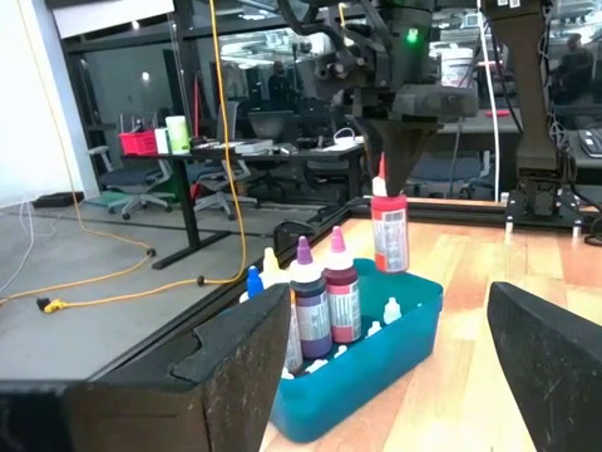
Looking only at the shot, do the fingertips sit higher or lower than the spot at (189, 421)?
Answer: higher
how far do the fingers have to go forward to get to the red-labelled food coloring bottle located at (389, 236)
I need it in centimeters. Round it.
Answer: 27
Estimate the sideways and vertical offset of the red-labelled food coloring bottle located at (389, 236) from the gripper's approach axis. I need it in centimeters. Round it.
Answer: right by 2; down by 9
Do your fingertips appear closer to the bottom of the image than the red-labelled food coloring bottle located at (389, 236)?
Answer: yes
